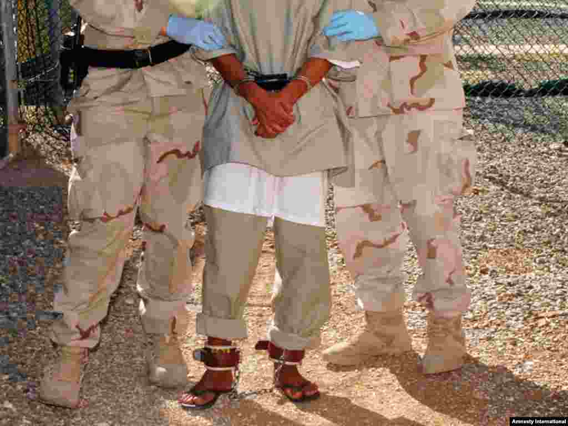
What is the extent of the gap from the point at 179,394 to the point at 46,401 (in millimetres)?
460

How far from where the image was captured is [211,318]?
3475mm

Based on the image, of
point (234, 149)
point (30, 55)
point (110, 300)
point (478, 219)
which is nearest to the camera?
point (234, 149)

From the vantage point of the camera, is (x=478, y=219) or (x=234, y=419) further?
(x=478, y=219)

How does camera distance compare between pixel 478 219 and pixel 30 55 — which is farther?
pixel 30 55

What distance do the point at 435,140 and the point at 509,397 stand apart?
3.13 feet

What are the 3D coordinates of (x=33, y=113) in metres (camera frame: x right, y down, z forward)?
(-1.82, -0.72, 7.57)

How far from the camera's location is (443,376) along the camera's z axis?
3869 mm

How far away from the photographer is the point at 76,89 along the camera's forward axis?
3699 mm

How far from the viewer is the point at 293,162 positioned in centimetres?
332

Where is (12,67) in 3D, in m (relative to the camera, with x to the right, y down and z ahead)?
(-1.67, -0.90, 6.43)

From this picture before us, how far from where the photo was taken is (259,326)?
4.37 m

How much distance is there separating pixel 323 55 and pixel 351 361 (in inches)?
49.8

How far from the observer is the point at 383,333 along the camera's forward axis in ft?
13.2

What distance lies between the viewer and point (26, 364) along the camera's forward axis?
3818mm

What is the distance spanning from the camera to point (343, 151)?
3.41m

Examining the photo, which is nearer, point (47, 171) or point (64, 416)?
point (64, 416)

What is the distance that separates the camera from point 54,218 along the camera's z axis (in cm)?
565

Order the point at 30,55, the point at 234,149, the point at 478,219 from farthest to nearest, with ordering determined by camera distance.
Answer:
the point at 30,55, the point at 478,219, the point at 234,149

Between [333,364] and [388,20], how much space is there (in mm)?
1342

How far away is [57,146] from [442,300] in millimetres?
3896

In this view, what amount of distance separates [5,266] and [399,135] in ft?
6.98

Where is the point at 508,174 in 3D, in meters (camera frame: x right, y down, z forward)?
(1.49, -0.26, 6.96)
